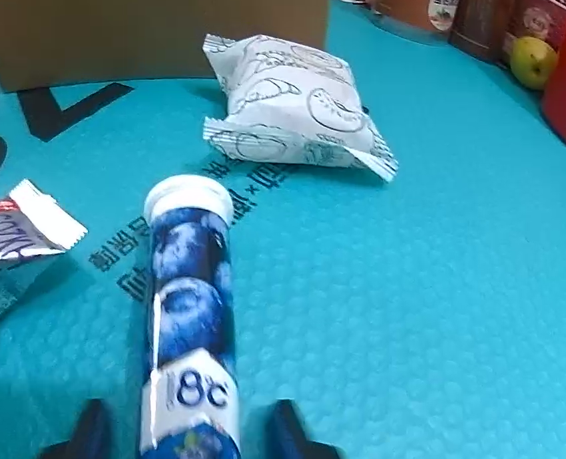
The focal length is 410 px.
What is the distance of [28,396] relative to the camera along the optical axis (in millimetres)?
111

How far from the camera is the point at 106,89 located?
0.799 feet

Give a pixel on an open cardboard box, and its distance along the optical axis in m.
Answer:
(159,6), 0.210 m

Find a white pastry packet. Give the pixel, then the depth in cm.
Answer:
[292, 106], 17.8 cm

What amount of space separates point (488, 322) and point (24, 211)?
18.5cm

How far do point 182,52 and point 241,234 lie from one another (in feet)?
0.46

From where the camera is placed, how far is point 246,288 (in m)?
0.15

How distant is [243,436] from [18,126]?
22.6 cm

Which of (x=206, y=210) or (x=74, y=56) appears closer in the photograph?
(x=206, y=210)

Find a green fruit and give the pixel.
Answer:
[532,60]

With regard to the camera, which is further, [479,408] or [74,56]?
[74,56]

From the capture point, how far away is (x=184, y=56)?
24.1cm

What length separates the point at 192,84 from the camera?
9.82 inches

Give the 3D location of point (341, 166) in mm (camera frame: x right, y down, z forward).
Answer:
(28, -30, 194)

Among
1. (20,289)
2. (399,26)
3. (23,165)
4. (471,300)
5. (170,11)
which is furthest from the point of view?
(399,26)

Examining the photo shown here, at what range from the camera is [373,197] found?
0.633ft

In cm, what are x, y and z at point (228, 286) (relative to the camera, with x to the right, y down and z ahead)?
(-1.7, 1.7, 12.4)

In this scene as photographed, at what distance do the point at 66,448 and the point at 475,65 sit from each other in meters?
0.42

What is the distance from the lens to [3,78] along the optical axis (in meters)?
0.24

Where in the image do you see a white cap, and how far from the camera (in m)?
(190, 197), 0.137 m

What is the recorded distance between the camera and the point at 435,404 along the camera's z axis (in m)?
0.13
